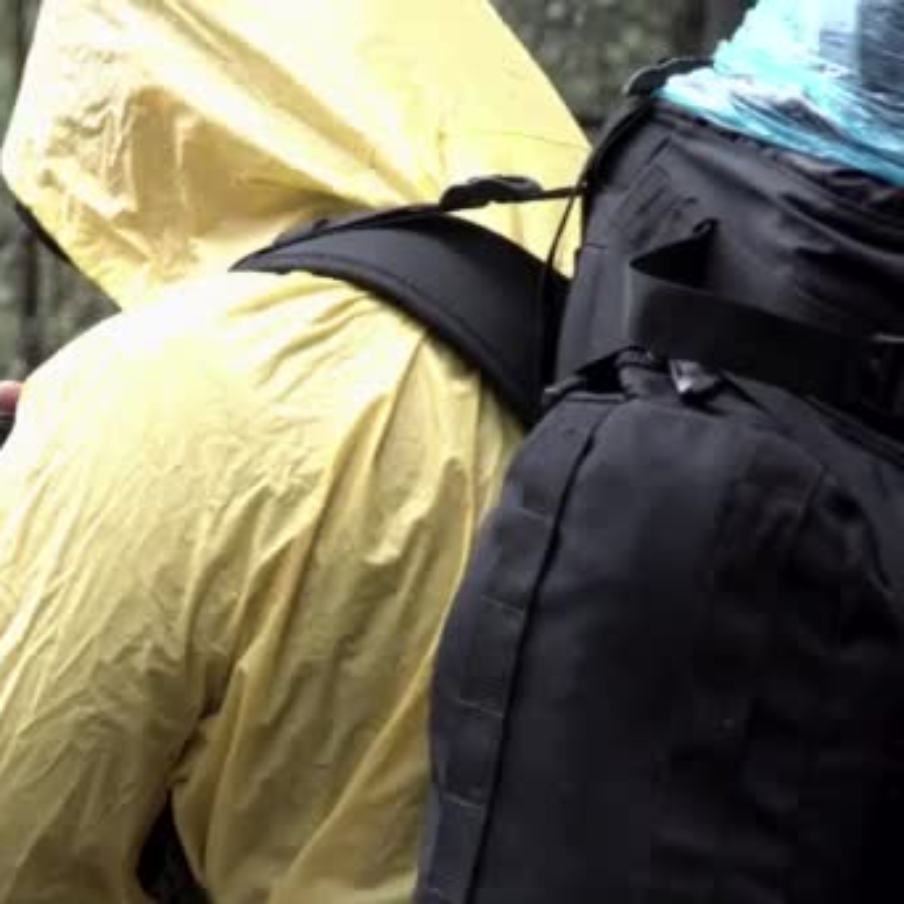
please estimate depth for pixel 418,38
241 centimetres.
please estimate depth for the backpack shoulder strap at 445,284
221 centimetres.
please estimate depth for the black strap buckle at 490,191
222 centimetres.
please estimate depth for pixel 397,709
217 centimetres.
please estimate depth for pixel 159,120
233 centimetres.
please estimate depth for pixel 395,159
231 centimetres.
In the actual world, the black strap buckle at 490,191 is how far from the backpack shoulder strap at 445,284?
6 centimetres.
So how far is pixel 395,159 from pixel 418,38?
13 centimetres.
